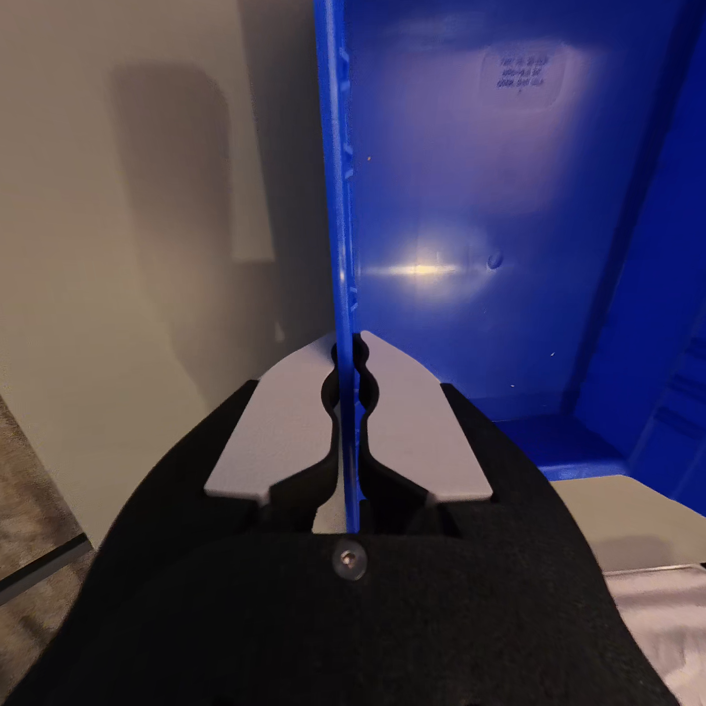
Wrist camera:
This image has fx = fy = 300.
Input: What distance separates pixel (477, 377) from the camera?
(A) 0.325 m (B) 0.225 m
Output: B
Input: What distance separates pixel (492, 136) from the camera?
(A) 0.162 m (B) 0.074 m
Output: A
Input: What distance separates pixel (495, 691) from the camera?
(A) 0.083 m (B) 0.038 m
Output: B
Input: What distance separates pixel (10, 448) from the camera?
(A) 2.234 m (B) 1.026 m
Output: B
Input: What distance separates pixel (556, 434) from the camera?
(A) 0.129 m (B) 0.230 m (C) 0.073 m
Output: B
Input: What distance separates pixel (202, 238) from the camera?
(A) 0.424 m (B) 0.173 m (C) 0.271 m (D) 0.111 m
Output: B
